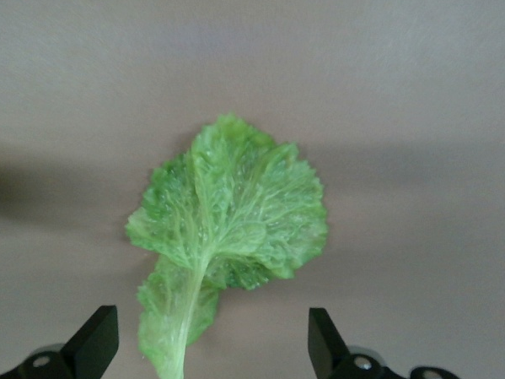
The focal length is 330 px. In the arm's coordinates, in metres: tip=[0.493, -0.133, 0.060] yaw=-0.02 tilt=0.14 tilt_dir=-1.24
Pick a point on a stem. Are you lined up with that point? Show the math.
Stem: at (176, 347)
Going straight down, the gripper lands at: (216, 272)
Offset right in the picture ≈ -0.025 m
Offset up in the picture ≈ -0.038 m
Picture right, in the arm's axes = (cos(yaw), sin(yaw)) = (cos(-0.02), sin(-0.02)) = (1.000, -0.020)
Picture up, in the arm's axes = (-sin(yaw), cos(yaw)) = (0.020, 1.000)
Move = offset right * picture right + offset up * picture up = -0.025 * (1.000, -0.020) + (-0.038) * (0.020, 1.000) = (-0.026, -0.037) m
Target = tip + move = (0.493, -0.133) + (-0.026, -0.037) = (0.467, -0.170) m
Length of the move = sqrt((-0.026)^2 + (-0.037)^2) = 0.045 m
Lined up (within 0.02 m)? 0.045 >= 0.02, so no
